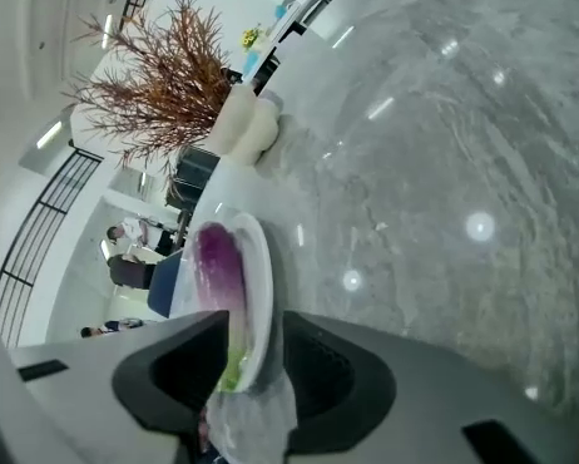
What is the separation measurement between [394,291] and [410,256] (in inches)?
0.67

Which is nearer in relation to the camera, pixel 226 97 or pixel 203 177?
pixel 226 97

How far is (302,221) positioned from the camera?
0.149 metres

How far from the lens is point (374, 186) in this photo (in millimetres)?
106

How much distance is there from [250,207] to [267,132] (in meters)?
0.103

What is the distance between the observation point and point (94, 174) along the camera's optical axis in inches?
107.88

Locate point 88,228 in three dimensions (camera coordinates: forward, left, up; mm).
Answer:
(2530, 3999, 24)

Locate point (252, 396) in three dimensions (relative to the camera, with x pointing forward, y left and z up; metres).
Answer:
(0.122, 0.024, -0.131)

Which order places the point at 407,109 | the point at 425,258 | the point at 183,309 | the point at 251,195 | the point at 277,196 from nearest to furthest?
the point at 425,258, the point at 407,109, the point at 277,196, the point at 251,195, the point at 183,309

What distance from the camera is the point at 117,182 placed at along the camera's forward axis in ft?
10.430

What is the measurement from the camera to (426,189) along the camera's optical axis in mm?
81

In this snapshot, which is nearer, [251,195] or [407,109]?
[407,109]

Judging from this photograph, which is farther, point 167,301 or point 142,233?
point 142,233

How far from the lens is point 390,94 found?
10.9cm

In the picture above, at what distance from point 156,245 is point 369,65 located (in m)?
3.220

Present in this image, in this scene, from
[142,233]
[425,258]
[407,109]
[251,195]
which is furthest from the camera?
[142,233]

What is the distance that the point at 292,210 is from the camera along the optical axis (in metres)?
0.163

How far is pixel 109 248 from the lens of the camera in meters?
3.397

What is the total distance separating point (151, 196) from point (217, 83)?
5073mm

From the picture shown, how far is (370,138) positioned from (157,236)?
3.220m

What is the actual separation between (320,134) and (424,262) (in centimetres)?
13.8

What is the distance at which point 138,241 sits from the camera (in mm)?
2357

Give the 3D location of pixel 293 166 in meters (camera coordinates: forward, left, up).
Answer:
(0.185, -0.005, 0.066)
